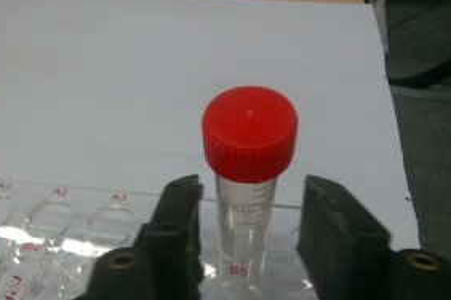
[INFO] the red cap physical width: 1.9 cm
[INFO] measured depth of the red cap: 7.5 cm
